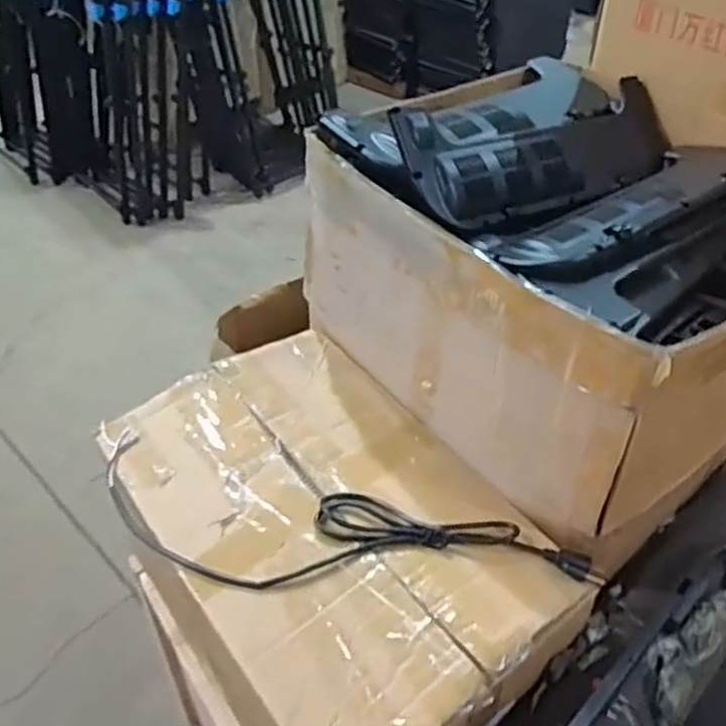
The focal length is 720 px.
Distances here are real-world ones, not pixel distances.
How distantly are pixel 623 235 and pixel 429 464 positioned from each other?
35.9cm

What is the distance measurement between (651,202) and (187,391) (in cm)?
62.9

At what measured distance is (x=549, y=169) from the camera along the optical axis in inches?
36.85

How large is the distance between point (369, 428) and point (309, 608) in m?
0.26

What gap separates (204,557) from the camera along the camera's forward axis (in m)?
0.80

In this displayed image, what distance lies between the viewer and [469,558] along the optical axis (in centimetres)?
78.0

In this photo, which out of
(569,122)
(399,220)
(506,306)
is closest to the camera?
(506,306)

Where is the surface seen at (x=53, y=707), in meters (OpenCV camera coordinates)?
(-0.733, 0.821, 1.826)

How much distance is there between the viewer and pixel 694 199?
841 mm

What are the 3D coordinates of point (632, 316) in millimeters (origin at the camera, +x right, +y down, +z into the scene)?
(270, -47, 706)

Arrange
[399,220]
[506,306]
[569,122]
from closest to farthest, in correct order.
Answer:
[506,306] < [399,220] < [569,122]

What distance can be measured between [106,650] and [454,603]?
1.39m

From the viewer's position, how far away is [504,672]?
69.4cm

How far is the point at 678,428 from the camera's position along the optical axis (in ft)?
2.40

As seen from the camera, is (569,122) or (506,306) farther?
(569,122)

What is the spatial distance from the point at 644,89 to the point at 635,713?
0.86 metres

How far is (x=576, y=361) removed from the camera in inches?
27.07

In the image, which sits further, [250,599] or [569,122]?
[569,122]

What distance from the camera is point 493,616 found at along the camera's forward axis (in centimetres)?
72.7

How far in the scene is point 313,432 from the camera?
922 mm

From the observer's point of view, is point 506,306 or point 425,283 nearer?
point 506,306

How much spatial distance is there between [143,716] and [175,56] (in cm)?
216.9

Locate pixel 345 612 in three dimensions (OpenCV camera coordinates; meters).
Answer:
(-0.015, 0.250, 0.745)
